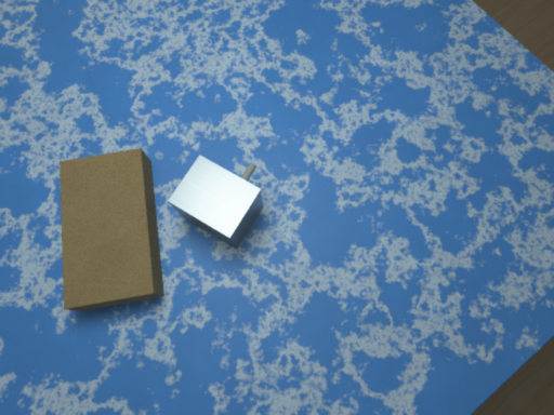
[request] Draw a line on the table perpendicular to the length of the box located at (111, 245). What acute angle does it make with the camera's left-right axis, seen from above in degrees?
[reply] 8°
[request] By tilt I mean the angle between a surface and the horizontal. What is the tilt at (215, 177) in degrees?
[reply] 0°
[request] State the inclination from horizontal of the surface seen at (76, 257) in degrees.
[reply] 0°
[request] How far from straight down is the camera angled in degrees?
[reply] 16°
